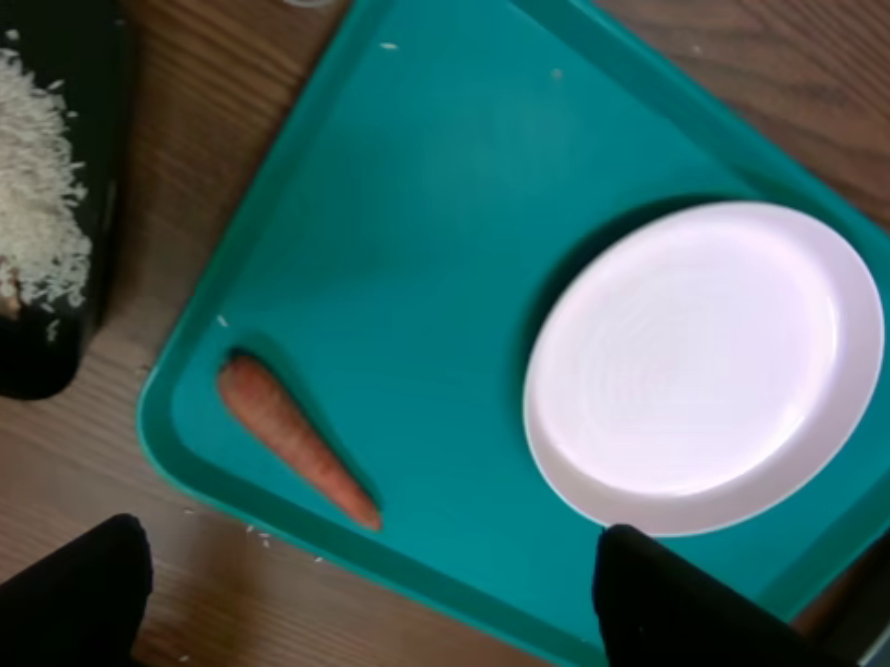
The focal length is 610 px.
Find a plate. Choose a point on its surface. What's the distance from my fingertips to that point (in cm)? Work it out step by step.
Where the fingertips would meet: at (368, 548), depth ≈ 9.5 cm
Plate: at (709, 358), depth ≈ 32.3 cm
Ahead = object depth − fingertip depth = 32.3 − 9.5 = 22.8 cm
Right of the fingertips ≈ 18.1 cm
Down from the fingertips ≈ -2.1 cm
Straight-line distance = √(ahead² + right² + down²) = √(22.8² + 18.1² + (-2.1)²) = 29.2 cm
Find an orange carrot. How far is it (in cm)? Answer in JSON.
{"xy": [258, 401], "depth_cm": 29.1}
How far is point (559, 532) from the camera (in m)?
0.363
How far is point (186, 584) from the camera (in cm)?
36.5
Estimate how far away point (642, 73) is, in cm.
26.2
